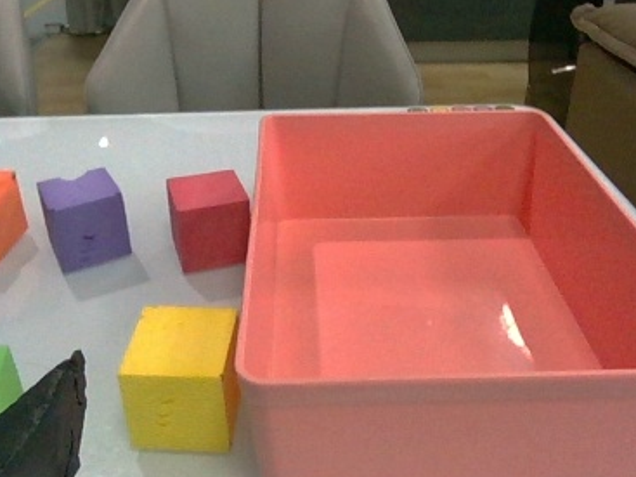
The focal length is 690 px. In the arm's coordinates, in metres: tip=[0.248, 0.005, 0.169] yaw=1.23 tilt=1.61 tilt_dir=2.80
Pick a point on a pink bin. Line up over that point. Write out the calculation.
Pink bin: pixel (479, 446)
Spot straight below the gripper: below the picture
Offset right in the picture ≈ 0.081 m
Offset up in the picture ≈ 0.173 m
Picture right, in the arm's axes = (cos(yaw), sin(yaw)) = (cos(1.23), sin(1.23)) = (0.334, 0.942)
Picture up, in the arm's axes = (-sin(yaw), cos(yaw)) = (-0.942, 0.334)
Move = offset right · picture right + offset up · picture up = 0.081 · (0.334, 0.942) + 0.173 · (-0.942, 0.334) = (-0.136, 0.134) m
Goal = tip + move = (0.248, 0.005) + (-0.136, 0.134) = (0.112, 0.139) m
Distance to move = √((-0.136)² + 0.134²) = 0.191 m
Lined up already (within 0.02 m)? 0.191 ≥ 0.02, so no
